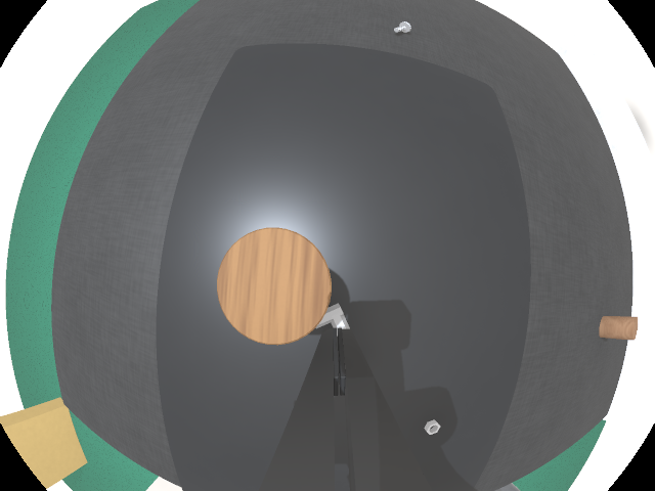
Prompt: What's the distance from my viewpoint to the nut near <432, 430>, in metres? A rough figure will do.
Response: roughly 0.12 metres

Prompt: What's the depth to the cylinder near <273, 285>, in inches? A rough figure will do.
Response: roughly 3 inches

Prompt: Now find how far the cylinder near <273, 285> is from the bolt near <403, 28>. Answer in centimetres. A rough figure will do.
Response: roughly 30 centimetres

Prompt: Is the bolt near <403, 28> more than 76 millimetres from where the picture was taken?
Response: yes

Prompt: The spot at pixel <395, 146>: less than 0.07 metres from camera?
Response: no

